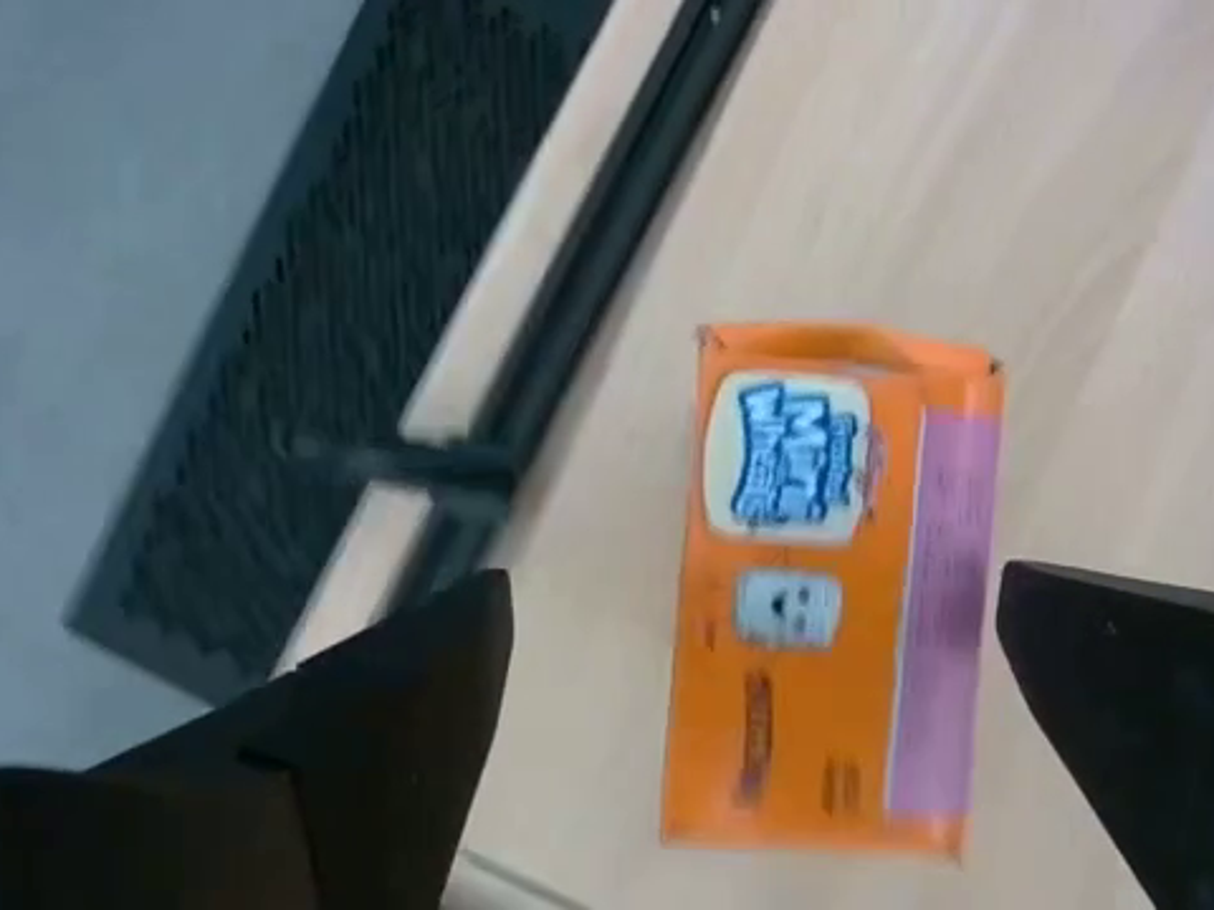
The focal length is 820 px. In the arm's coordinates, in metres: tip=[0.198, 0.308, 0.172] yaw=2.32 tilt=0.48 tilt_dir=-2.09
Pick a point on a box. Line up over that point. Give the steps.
Box: pixel (835, 595)
Spot straight below the gripper: (753, 606)
Offset right in the image: about 0.011 m
Offset up in the image: about 0.001 m
Image right, in the arm's axes = (cos(yaw), sin(yaw)) = (cos(2.32), sin(2.32)) = (-0.681, 0.732)
Image up, in the arm's axes = (-sin(yaw), cos(yaw)) = (-0.732, -0.681)
Move = offset right * image right + offset up * image up = 0.011 * (-0.681, 0.732) + 0.001 * (-0.732, -0.681) = (-0.008, 0.007) m
New position = tip + move = (0.198, 0.308) + (-0.008, 0.007) = (0.190, 0.315) m
Distance to move = sqrt((-0.008)^2 + 0.007^2) = 0.011 m
Lined up already (within 0.02 m)? 0.011 < 0.02, so yes
